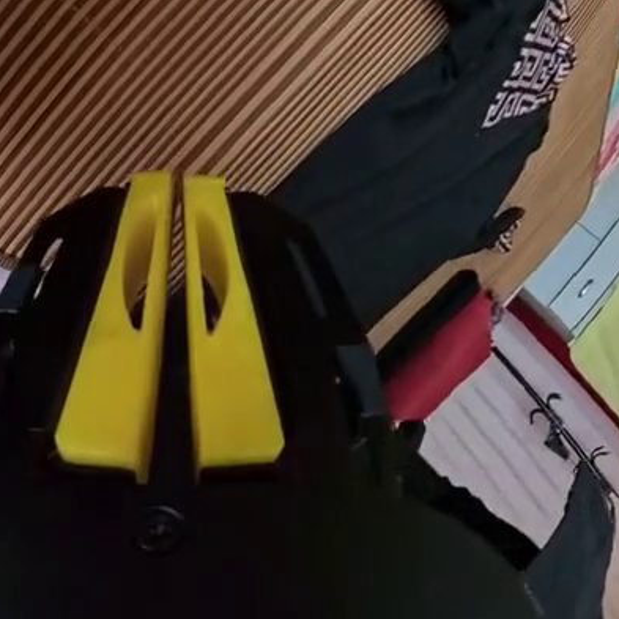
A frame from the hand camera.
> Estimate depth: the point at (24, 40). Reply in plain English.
The distance from the camera to the point at (24, 40) comes out to 0.18 m.
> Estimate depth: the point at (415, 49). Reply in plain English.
The distance from the camera to the point at (415, 49) comes out to 0.37 m.
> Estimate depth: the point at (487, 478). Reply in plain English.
The distance from the camera to the point at (487, 478) comes out to 2.71 m.
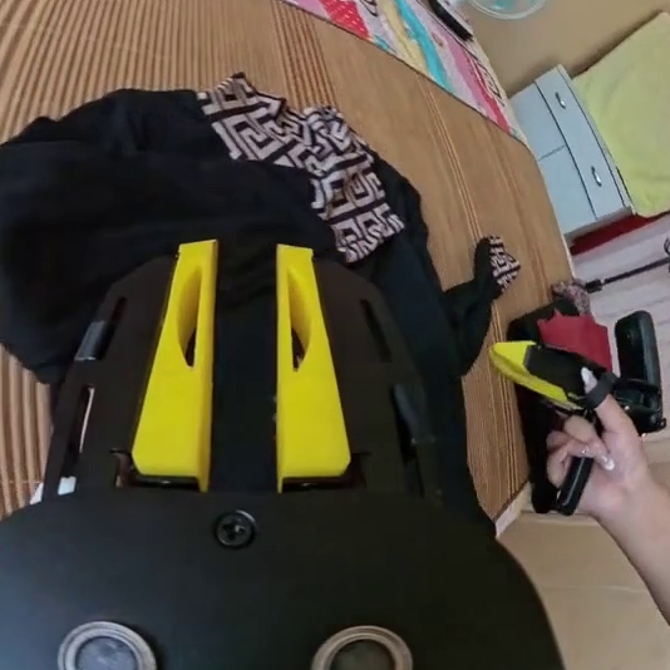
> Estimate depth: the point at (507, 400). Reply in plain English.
The distance from the camera to the point at (507, 400) comes out to 0.62 m.
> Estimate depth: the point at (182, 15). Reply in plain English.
The distance from the camera to the point at (182, 15) comes out to 0.27 m.
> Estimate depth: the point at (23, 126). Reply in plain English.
The distance from the camera to the point at (23, 126) comes out to 0.16 m.
